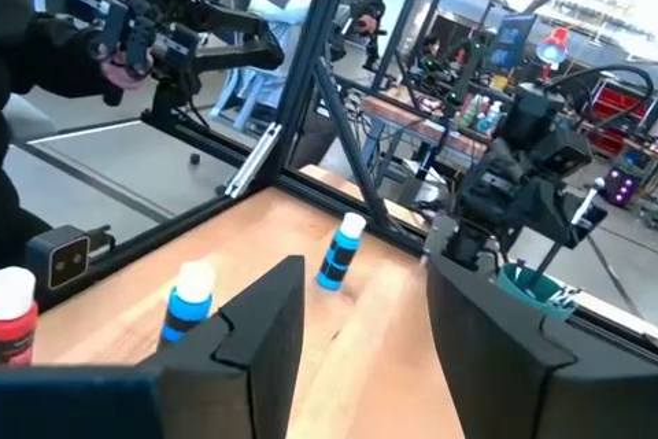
In a mirror-image copy of this picture, where would the red bottle near [7, 312] be relative to the blue paint bottle near [348, 236]: left or right? Right
As a shutter curtain closes across the frame starting from the right, which is hidden last, the cap near [7, 284] or the blue paint bottle near [348, 236]? The cap
Were the two exactly the same model, which would appear tinier in this gripper's view, the red bottle near [7, 312] or the blue paint bottle near [348, 236]? The blue paint bottle
If I push the cap near [7, 284] from its right side, will it move toward the centre or away from the centre of the photo? Away from the centre
